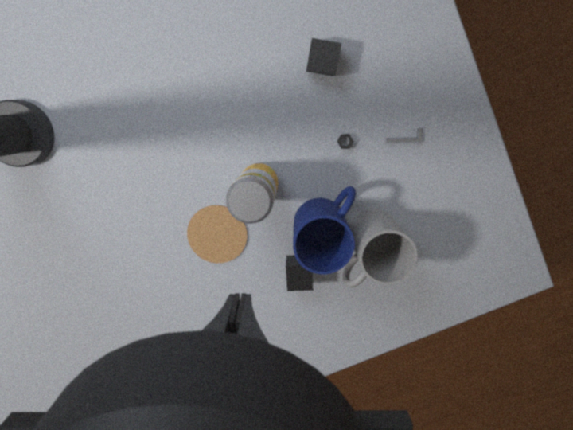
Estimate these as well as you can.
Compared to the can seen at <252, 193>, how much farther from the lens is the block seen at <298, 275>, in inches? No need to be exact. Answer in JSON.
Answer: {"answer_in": 5}
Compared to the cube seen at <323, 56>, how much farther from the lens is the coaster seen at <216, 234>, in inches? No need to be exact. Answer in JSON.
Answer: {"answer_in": 4}
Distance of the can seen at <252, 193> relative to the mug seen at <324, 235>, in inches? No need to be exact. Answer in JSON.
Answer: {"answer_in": 7}
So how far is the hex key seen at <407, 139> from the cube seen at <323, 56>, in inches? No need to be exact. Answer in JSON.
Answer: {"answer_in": 6}
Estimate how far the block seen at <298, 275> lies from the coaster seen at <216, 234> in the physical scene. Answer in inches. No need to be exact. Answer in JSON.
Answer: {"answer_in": 5}
